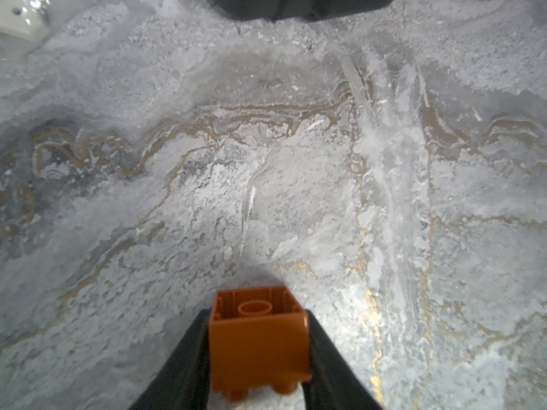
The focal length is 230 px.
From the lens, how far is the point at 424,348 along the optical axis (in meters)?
0.12

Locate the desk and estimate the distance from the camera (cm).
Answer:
(288, 177), 11.0 cm

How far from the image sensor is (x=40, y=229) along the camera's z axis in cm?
9.0

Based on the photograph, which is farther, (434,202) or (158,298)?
(434,202)

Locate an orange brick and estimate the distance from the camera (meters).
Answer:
(258, 340), 0.073 meters

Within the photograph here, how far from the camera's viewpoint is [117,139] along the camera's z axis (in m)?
0.10

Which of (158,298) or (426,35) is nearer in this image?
(158,298)

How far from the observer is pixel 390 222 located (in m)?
0.12

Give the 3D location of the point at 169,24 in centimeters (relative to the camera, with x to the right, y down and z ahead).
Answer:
(-5.1, -8.2, 10.3)

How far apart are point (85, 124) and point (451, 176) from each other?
17.8 cm

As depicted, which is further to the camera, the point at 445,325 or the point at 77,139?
the point at 445,325

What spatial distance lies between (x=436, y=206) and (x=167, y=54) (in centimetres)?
15.0

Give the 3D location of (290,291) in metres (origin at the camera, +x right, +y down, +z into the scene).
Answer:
(0.007, 0.036, 0.107)

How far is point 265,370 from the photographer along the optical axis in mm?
73

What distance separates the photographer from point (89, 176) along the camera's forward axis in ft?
0.31

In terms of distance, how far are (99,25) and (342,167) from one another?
0.13 meters

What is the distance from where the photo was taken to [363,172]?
0.12 m

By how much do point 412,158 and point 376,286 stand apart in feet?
0.20

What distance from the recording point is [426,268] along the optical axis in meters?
0.12
